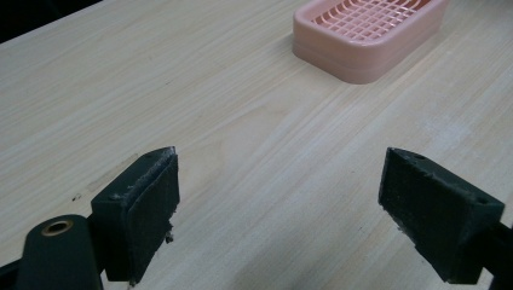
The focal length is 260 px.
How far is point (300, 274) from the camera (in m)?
0.13
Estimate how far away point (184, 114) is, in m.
0.21
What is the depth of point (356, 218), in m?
0.15
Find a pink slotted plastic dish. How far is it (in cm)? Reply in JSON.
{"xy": [343, 41], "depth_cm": 19.0}
